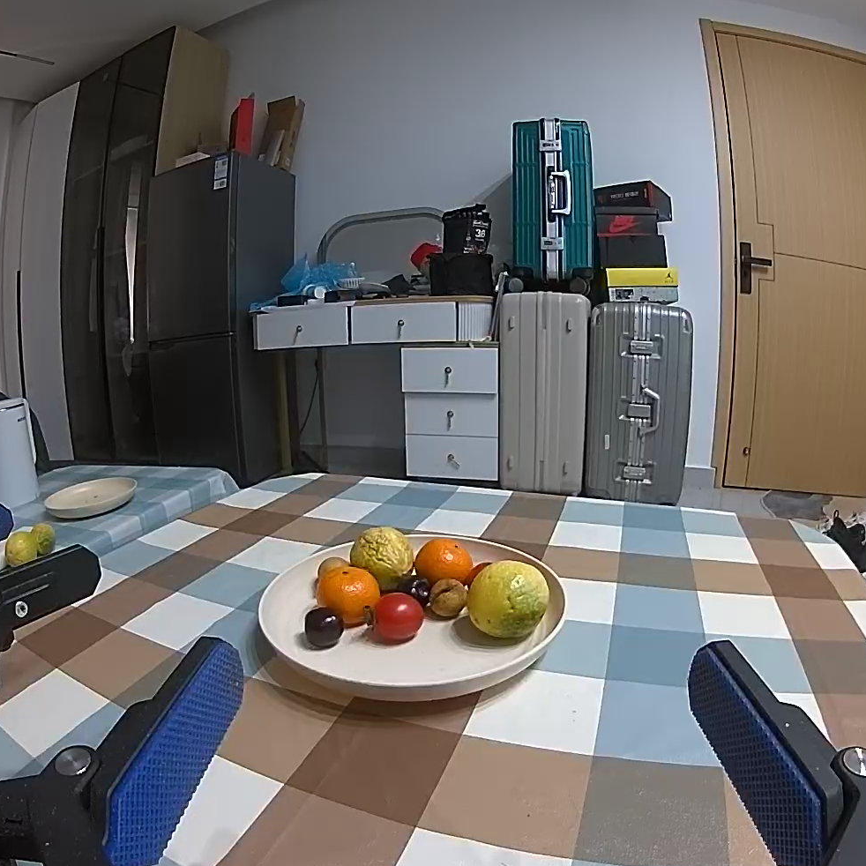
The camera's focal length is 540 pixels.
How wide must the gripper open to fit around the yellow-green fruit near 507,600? Around 49 millimetres
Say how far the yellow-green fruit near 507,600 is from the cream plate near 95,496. Around 908 millimetres
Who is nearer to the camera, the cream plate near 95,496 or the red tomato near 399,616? The red tomato
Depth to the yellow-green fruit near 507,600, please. Around 315 millimetres
